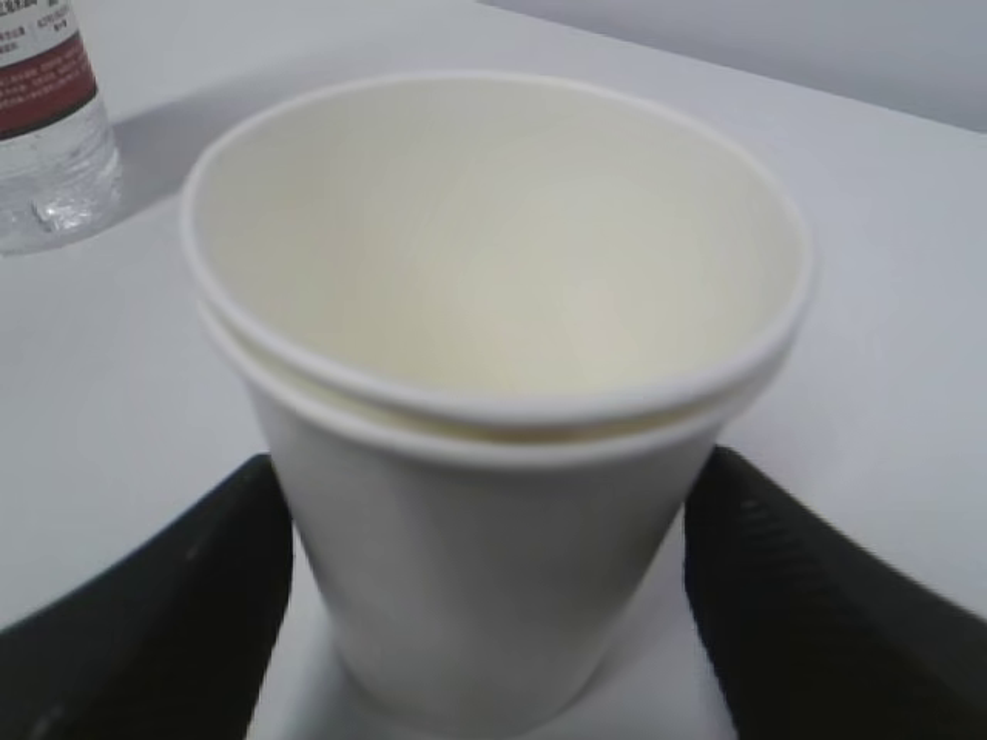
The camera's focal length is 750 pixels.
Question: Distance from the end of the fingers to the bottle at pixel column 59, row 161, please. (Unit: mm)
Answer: 183 mm

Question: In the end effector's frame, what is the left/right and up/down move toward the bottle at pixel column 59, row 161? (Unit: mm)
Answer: left 125 mm, up 29 mm

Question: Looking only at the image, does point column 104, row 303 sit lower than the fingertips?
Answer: no

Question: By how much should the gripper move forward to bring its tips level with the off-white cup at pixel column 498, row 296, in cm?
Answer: 3.0 cm

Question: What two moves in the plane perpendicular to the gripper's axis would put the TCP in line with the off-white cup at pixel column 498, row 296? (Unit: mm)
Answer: right 2 mm, up 24 mm

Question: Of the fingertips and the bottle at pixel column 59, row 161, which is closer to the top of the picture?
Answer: the bottle at pixel column 59, row 161

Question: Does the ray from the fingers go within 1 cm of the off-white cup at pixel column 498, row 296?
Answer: no

